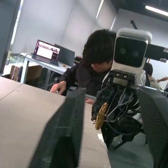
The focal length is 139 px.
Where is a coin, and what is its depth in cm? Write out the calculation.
Pixel: (101, 115)
Edges: (97, 129), (105, 102)
Size in the image = sqrt((105 - 97)^2 + (129 - 102)^2) = 28 px
Real size ≈ 2.8 cm
Distance = focal length * real size / size in the image = 139 * 2.8 / 28 = 13.9 cm
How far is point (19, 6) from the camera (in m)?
1.282
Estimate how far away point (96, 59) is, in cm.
83.4
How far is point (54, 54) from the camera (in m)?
1.594
